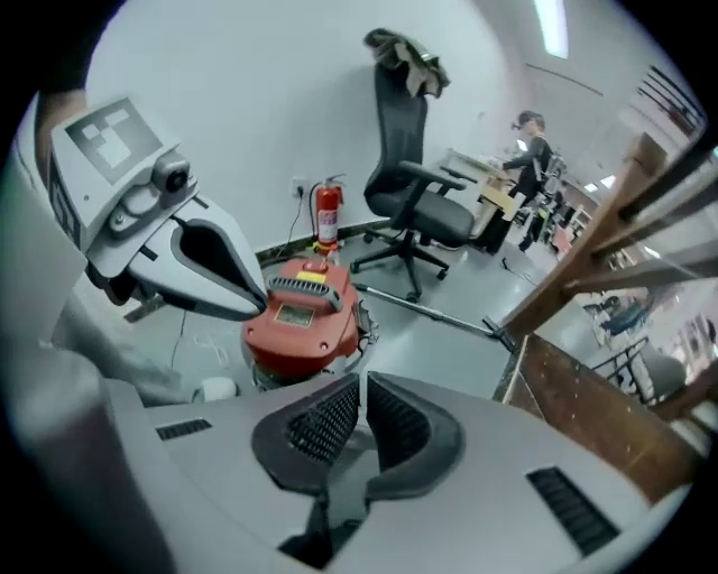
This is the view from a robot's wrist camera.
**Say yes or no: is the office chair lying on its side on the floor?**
No, it's upright.

**Checking: how far is the fire extinguisher at [327, 213] from my camera right now? Give it in meters.**
0.90 metres

**Which is closer to where the photo was taken from, the spot at pixel [426, 377] or the spot at pixel [219, 289]?**
the spot at pixel [219, 289]

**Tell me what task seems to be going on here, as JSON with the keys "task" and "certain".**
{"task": "using hand-held or robot grippers near a red machine on the floor; the exact goal is unclear", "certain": false}

**Given the spot at pixel [248, 314] and the spot at pixel [342, 193], return the one closer to the camera.**
the spot at pixel [248, 314]

**What's the as-the-crow-flies distance from the fire extinguisher at [327, 213] to the spot at pixel [219, 289]? Give it in meters.**
0.91 metres

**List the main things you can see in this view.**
Two grippers, red machine, fire extinguisher, office chair, person, wooden furniture, wall outlet

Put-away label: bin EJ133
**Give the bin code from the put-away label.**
EJ133

